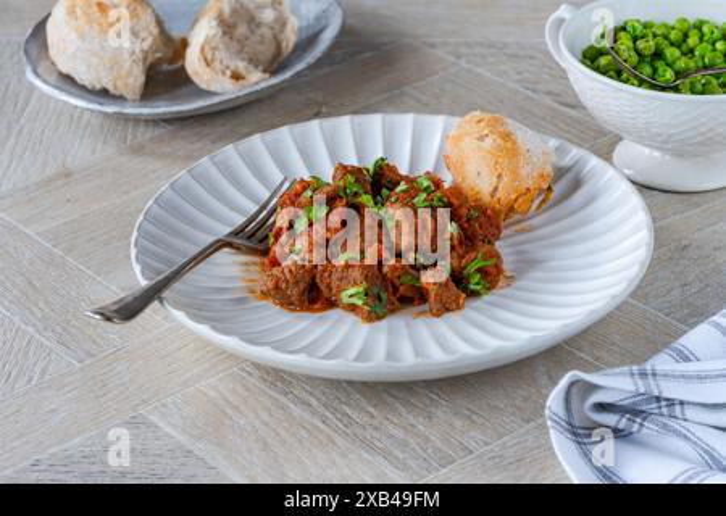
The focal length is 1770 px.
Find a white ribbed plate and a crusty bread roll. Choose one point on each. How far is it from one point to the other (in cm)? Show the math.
White ribbed plate: at (394, 347), depth ≈ 87.2 cm
Crusty bread roll: at (499, 163), depth ≈ 94.5 cm
Gap across the image ≈ 11.1 cm
Depth gap = 94.5 - 87.2 = 7.3 cm
Total distance = √(gap across the image² + depth gap²) = √(11.1² + 7.3²) = 13.3 cm
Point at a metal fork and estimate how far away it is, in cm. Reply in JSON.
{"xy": [165, 281], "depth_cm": 88.0}
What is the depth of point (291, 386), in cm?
87.9
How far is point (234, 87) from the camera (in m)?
1.126
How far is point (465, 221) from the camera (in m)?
0.916
